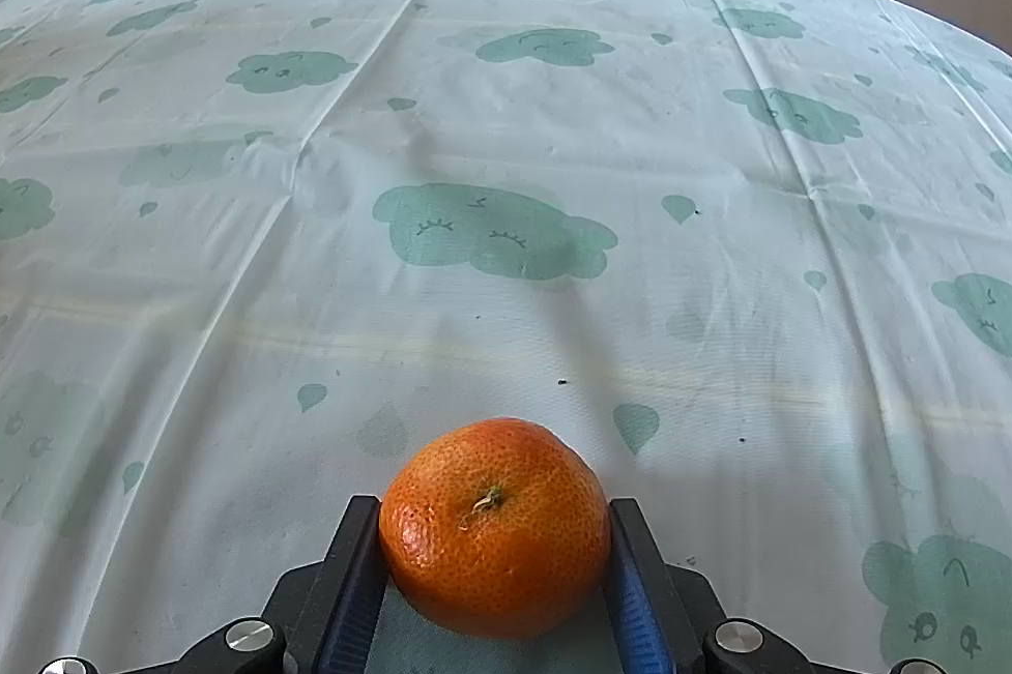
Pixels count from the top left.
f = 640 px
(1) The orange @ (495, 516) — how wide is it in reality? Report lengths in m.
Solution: 0.038
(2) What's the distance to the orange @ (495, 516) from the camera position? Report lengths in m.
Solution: 0.098
